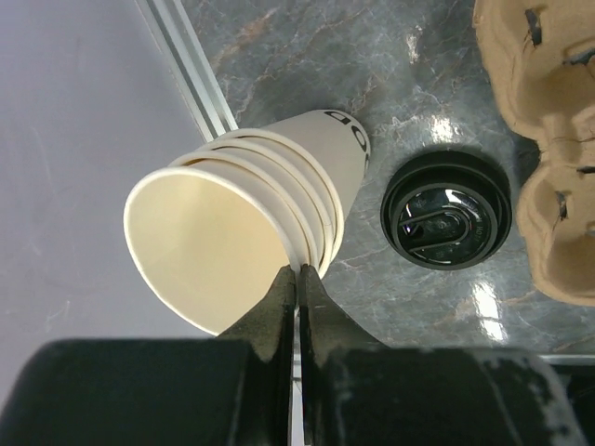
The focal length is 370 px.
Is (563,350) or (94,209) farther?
(563,350)

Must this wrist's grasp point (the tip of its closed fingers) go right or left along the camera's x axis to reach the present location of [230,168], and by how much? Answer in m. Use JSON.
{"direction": "left", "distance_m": 0.027}

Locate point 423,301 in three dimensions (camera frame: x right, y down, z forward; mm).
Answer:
(110, 70, 330)

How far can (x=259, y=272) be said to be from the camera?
0.198 meters

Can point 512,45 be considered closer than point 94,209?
Yes

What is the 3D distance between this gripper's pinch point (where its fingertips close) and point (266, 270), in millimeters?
52

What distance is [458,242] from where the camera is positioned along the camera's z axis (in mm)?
255

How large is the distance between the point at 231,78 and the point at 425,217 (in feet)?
0.599

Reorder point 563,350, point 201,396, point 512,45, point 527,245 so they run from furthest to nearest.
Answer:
point 563,350
point 527,245
point 512,45
point 201,396

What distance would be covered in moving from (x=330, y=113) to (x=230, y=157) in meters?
0.126

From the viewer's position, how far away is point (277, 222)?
0.132 m

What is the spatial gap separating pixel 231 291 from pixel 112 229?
0.140 metres

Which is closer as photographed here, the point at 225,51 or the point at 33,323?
the point at 33,323

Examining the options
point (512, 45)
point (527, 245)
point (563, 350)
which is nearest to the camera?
point (512, 45)

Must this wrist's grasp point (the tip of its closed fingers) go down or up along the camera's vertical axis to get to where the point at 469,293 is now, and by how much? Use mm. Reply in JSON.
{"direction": "down", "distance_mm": 40}

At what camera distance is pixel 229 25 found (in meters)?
0.266

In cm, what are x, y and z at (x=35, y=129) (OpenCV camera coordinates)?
(-17.8, -6.3, 24.0)

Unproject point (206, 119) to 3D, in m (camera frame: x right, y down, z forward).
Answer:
(-0.085, -0.093, 0.320)

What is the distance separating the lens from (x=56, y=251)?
0.788ft

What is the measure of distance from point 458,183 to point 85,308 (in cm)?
26.7

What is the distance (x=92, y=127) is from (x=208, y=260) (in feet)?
0.536

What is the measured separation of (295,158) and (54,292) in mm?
190

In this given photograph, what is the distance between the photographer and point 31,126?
0.780 ft

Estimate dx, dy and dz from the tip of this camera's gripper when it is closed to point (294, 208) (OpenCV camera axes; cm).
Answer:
(-0.2, -2.5, -0.5)

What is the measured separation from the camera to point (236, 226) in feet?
0.661

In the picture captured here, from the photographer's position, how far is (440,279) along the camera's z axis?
31.2 cm

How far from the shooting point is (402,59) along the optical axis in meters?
0.238
